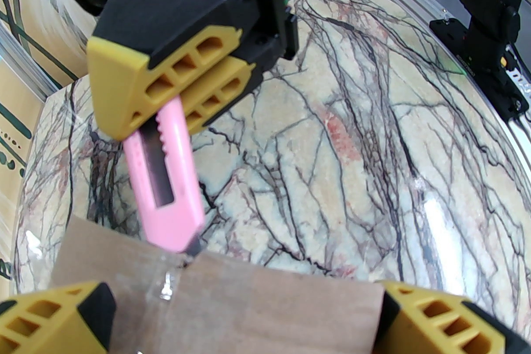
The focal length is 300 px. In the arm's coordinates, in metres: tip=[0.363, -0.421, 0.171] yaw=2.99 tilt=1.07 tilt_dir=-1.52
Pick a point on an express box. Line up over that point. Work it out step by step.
Express box: at (269, 328)
Going straight down, the gripper lands at: (223, 292)
Error right in the image ~ 0.016 m
Error up in the image ~ -0.014 m
Image right, in the arm's axes = (cos(yaw), sin(yaw)) = (cos(2.99), sin(2.99)) = (-0.989, 0.151)
Image up, in the arm's axes = (-sin(yaw), cos(yaw)) = (-0.151, -0.989)
Move = error right * image right + error up * image up = 0.016 * (-0.989, 0.151) + (-0.014) * (-0.151, -0.989) = (-0.014, 0.016) m
New position = tip + move = (0.363, -0.421) + (-0.014, 0.016) = (0.349, -0.405) m
Length of the move = sqrt((-0.014)**2 + 0.016**2) = 0.021 m
Lined up before moving (within 0.02 m)? 0.021 >= 0.02, so no
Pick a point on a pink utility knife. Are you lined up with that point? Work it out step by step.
Pink utility knife: at (185, 187)
Going straight down, the gripper lands at: (223, 292)
Error right in the image ~ -0.009 m
Error up in the image ~ 0.035 m
Image right, in the arm's axes = (cos(yaw), sin(yaw)) = (cos(2.99), sin(2.99)) = (-0.989, 0.151)
Image up, in the arm's axes = (-sin(yaw), cos(yaw)) = (-0.151, -0.989)
Move = error right * image right + error up * image up = -0.009 * (-0.989, 0.151) + 0.035 * (-0.151, -0.989) = (0.004, -0.036) m
New position = tip + move = (0.363, -0.421) + (0.004, -0.036) = (0.367, -0.457) m
Length of the move = sqrt(0.004**2 + (-0.036)**2) = 0.036 m
Lined up (within 0.02 m)? 0.036 >= 0.02, so no
